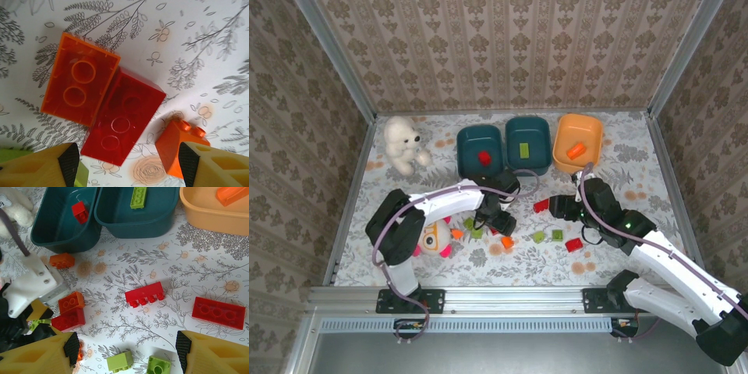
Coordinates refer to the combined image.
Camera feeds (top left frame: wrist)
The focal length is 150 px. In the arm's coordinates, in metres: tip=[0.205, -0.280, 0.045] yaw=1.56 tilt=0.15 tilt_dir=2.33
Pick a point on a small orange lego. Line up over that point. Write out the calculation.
Small orange lego: pixel (175, 146)
Going straight down, the gripper lands at: (126, 139)
Offset right in the picture: about 0.035 m
Offset up in the picture: about -0.010 m
Picture right, in the arm's axes = (cos(yaw), sin(yaw)) = (cos(1.56), sin(1.56)) = (0.011, 1.000)
Picture up, in the arm's axes = (-sin(yaw), cos(yaw)) = (-1.000, 0.011)
Move = offset right * picture right + offset up * picture up = 0.035 * (0.011, 1.000) + (-0.010) * (-1.000, 0.011) = (0.010, 0.035) m
Goal = tip + move = (0.205, -0.280) + (0.010, 0.035) = (0.215, -0.245) m
Length of the move = sqrt(0.010^2 + 0.035^2) = 0.036 m
Lined up before moving (within 0.02 m)? 0.036 >= 0.02, so no
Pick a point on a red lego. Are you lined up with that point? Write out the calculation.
Red lego: pixel (122, 118)
Going straight down, the gripper lands at: (126, 139)
Offset right in the picture: about -0.002 m
Offset up in the picture: about 0.015 m
Picture right, in the arm's axes = (cos(yaw), sin(yaw)) = (cos(1.56), sin(1.56)) = (0.011, 1.000)
Picture up, in the arm's axes = (-sin(yaw), cos(yaw)) = (-1.000, 0.011)
Move = offset right * picture right + offset up * picture up = -0.002 * (0.011, 1.000) + 0.015 * (-1.000, 0.011) = (-0.015, -0.002) m
Goal = tip + move = (0.205, -0.280) + (-0.015, -0.002) = (0.190, -0.282) m
Length of the move = sqrt((-0.015)^2 + (-0.002)^2) = 0.015 m
Lined up (within 0.02 m)? 0.015 < 0.02, so yes
